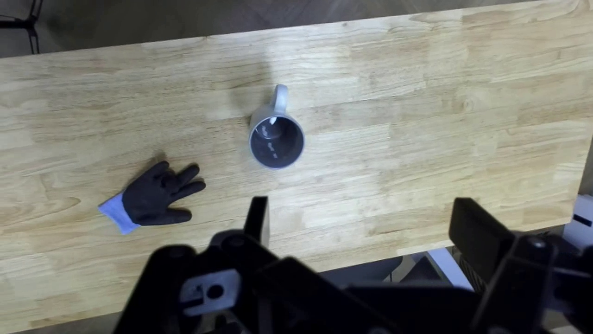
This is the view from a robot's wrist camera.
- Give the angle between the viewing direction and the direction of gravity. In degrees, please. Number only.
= 24
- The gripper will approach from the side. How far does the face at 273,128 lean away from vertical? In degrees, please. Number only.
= 79
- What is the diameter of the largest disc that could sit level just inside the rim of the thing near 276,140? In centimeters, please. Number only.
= 7.7
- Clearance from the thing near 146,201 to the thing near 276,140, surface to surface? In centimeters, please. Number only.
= 11.4
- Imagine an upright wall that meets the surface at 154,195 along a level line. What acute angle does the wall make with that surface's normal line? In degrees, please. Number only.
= 5
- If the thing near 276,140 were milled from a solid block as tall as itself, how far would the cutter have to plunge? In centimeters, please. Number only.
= 11.9
